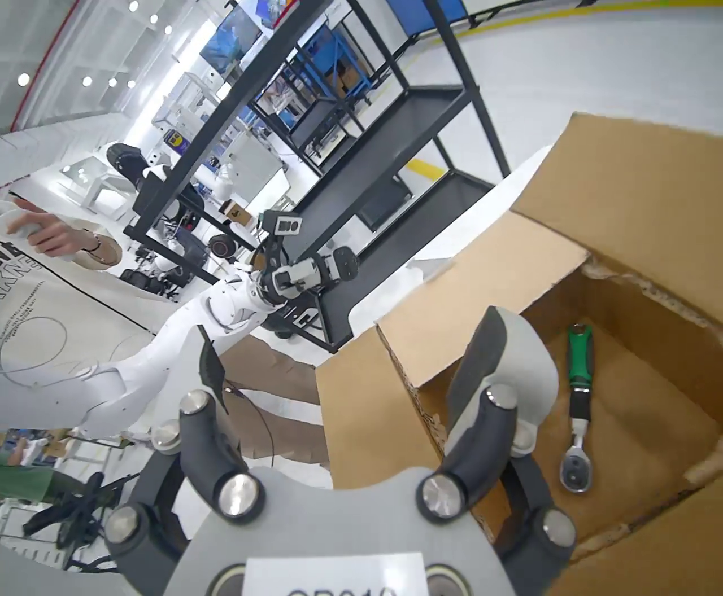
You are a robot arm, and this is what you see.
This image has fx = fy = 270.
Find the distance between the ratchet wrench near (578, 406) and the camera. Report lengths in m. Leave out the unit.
0.302
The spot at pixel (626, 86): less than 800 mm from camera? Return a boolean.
False
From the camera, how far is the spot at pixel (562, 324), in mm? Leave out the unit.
358
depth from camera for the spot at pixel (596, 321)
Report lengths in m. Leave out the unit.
0.335
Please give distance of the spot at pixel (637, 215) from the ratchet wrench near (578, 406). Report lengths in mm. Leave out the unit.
215
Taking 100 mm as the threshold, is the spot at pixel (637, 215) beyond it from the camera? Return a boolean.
True
